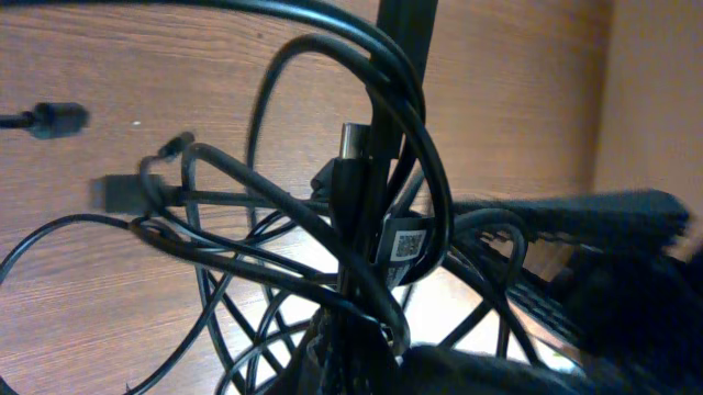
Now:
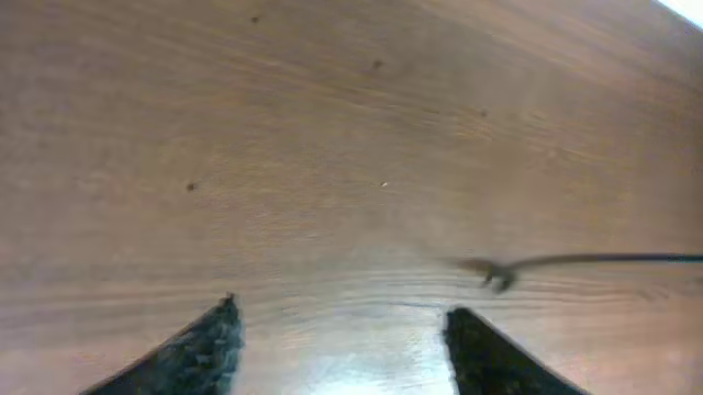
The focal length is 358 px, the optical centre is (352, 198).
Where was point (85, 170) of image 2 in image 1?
out of view
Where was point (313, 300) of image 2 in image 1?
[67, 249]
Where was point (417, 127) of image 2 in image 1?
[171, 57]
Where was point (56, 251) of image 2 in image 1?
out of view
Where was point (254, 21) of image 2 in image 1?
out of view
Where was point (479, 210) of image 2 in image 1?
[267, 138]
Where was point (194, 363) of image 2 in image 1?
on the gripper
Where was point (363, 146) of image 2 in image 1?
[97, 84]
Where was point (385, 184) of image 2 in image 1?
[137, 123]
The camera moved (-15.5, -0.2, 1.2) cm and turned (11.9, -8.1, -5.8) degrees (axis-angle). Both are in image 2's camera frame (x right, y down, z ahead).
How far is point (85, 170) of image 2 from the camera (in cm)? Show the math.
Match in image 1: out of view, so can't triangulate
Depth ≈ 21.1 cm
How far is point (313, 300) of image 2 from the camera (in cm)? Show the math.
Match in image 1: (67, 249)
Lens distortion: small
With the camera's turn undone = (67, 249) rotated by (-11.9, 8.1, 5.8) degrees = (125, 294)
Shift in x = 125 − 313 = -188 px
Pixels from centre = 125 − 352 = -227 px
Depth = (focal length × move right − pixels from centre × move ahead) ÷ shift = (358 × (-15.5) − (-227) × 1.2) ÷ (-188) = (-5549 − (-272.4)) ÷ (-188) = -5276.6 ÷ (-188) = 28.1 cm
